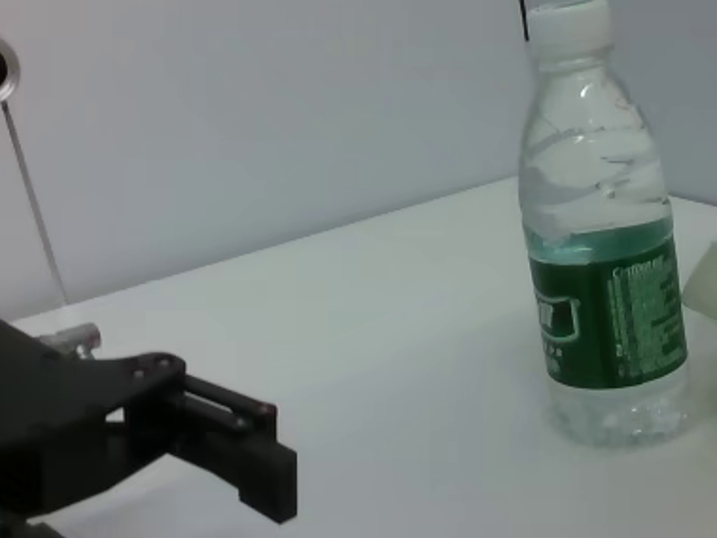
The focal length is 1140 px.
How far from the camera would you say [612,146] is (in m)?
0.432

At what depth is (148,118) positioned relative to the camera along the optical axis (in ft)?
2.784

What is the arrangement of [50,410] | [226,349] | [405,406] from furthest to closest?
1. [226,349]
2. [405,406]
3. [50,410]

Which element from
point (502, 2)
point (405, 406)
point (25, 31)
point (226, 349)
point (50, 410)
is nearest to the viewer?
point (50, 410)

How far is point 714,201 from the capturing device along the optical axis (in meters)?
0.767

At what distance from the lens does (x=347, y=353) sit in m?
0.639

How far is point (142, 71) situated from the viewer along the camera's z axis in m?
0.838

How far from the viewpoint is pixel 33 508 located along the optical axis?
0.325 meters

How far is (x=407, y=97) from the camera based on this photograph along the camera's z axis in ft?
2.984

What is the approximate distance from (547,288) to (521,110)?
511 millimetres

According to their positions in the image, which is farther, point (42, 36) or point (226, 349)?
point (42, 36)

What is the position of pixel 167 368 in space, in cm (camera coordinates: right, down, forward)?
(-5.8, 3.0, 35.8)

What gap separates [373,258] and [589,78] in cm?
38.6

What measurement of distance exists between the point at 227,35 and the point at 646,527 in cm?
55.5

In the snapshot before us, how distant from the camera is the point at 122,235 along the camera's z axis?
33.98 inches

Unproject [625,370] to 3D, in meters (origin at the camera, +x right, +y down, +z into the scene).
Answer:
(0.106, 0.040, 0.449)

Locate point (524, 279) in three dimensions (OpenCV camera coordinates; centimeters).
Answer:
(10.2, 0.7, 69.9)

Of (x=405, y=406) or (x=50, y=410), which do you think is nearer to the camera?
(x=50, y=410)

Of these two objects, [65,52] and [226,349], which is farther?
[65,52]

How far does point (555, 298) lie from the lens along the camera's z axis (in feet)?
1.487

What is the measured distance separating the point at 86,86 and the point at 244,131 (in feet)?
0.385

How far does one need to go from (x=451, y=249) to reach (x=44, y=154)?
0.964ft

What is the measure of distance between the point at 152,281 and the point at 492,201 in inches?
10.46
